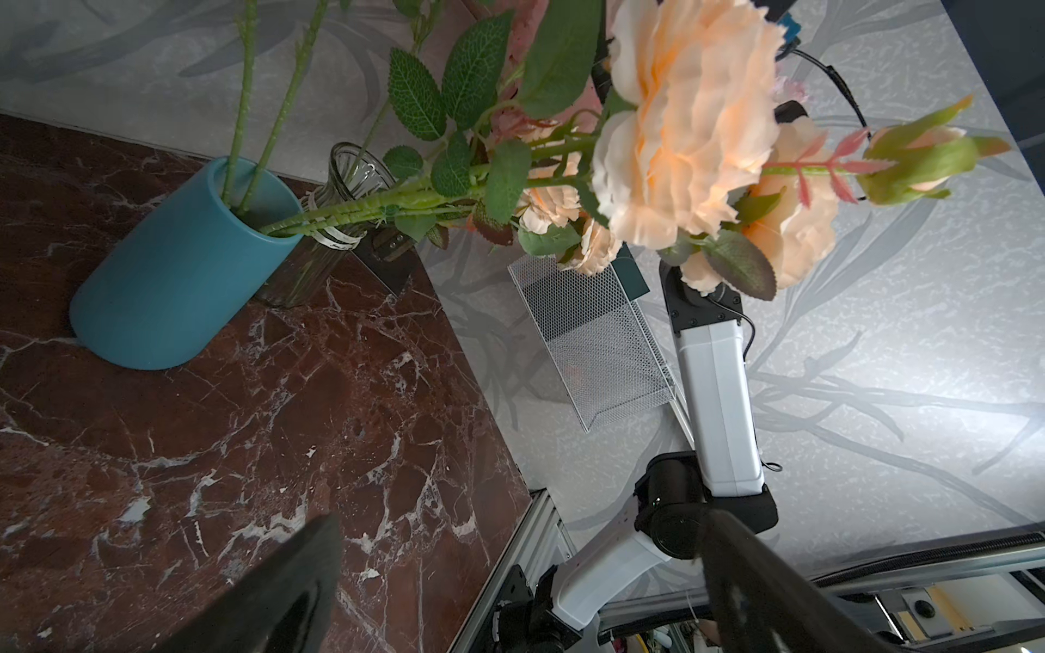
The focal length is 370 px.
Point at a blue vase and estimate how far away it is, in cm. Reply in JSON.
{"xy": [186, 268], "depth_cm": 27.5}
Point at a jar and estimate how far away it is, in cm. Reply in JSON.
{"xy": [317, 254], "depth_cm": 43.6}
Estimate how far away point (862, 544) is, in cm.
67.4
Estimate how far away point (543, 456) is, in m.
0.88
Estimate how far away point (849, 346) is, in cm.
63.9
